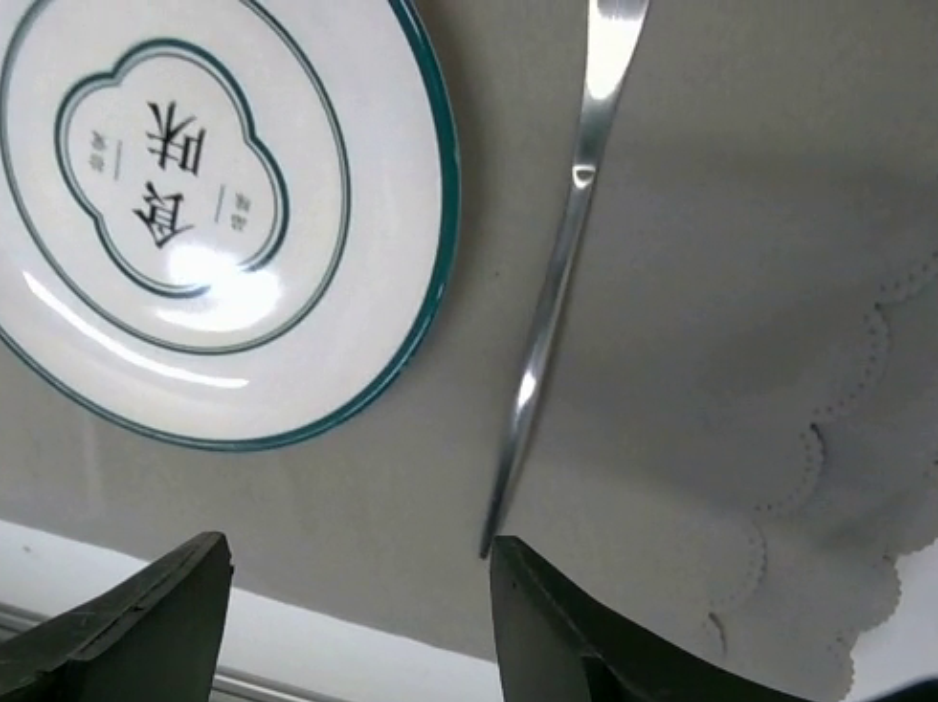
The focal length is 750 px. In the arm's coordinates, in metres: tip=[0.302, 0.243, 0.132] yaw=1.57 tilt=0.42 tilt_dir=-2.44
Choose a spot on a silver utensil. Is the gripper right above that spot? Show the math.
Silver utensil: pixel (552, 287)
Going straight down, the gripper lands at: (464, 341)
Error right in the picture ≈ 0.025 m
Error up in the picture ≈ 0.019 m
Picture right, in the arm's axes = (cos(yaw), sin(yaw)) = (cos(1.57), sin(1.57)) = (0.001, 1.000)
Picture up, in the arm's axes = (-sin(yaw), cos(yaw)) = (-1.000, 0.001)
Move = error right · picture right + error up · picture up = 0.025 · (0.001, 1.000) + 0.019 · (-1.000, 0.001) = (-0.019, 0.025) m
New position = tip + move = (0.302, 0.243) + (-0.019, 0.025) = (0.283, 0.268) m
Length of the move = √((-0.019)² + 0.025²) = 0.031 m
Lined up (within 0.02 m)? 0.031 ≥ 0.02, so no
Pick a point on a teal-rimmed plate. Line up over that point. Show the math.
Teal-rimmed plate: pixel (169, 192)
Going straight down, the gripper lands at: (464, 341)
Error right in the picture ≈ -0.094 m
Error up in the picture ≈ 0.041 m
Picture right, in the arm's axes = (cos(yaw), sin(yaw)) = (cos(1.57), sin(1.57)) = (0.001, 1.000)
Picture up, in the arm's axes = (-sin(yaw), cos(yaw)) = (-1.000, 0.001)
Move = error right · picture right + error up · picture up = -0.094 · (0.001, 1.000) + 0.041 · (-1.000, 0.001) = (-0.041, -0.094) m
New position = tip + move = (0.302, 0.243) + (-0.041, -0.094) = (0.261, 0.149) m
Length of the move = √((-0.041)² + (-0.094)²) = 0.103 m
Lined up to begin with (within 0.02 m)? 0.103 ≥ 0.02, so no
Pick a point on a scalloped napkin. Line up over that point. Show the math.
Scalloped napkin: pixel (791, 383)
Going straight down, the gripper lands at: (464, 341)
Error right in the picture ≈ 0.095 m
Error up in the picture ≈ -0.001 m
Picture right, in the arm's axes = (cos(yaw), sin(yaw)) = (cos(1.57), sin(1.57)) = (0.001, 1.000)
Picture up, in the arm's axes = (-sin(yaw), cos(yaw)) = (-1.000, 0.001)
Move = error right · picture right + error up · picture up = 0.095 · (0.001, 1.000) + (-0.001) · (-1.000, 0.001) = (0.001, 0.095) m
New position = tip + move = (0.302, 0.243) + (0.001, 0.095) = (0.303, 0.338) m
Length of the move = √(0.001² + 0.095²) = 0.095 m
Lined up to begin with (within 0.02 m)? 0.095 ≥ 0.02, so no
